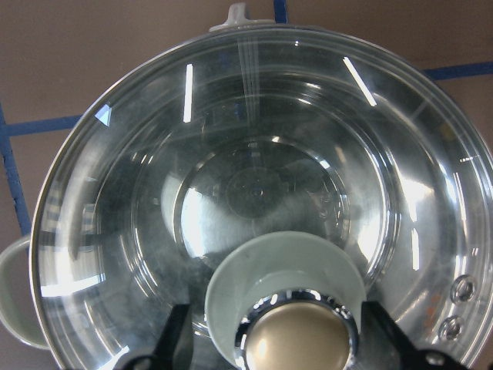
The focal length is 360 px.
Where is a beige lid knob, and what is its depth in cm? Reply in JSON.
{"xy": [298, 335], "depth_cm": 12.1}
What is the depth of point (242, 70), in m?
0.174
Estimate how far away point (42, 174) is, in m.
0.299
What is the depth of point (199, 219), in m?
0.278
